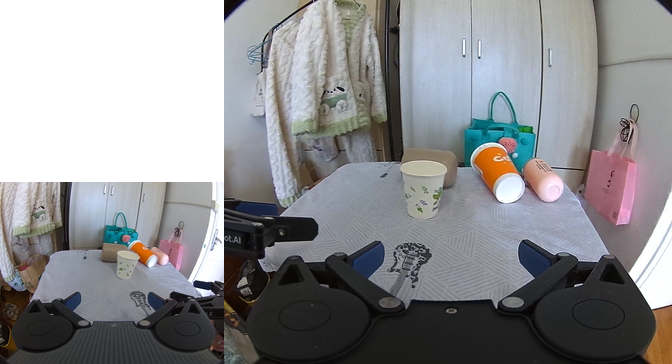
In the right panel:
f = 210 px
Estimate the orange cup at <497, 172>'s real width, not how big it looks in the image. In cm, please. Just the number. 6.8
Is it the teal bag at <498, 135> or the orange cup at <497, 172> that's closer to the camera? orange cup
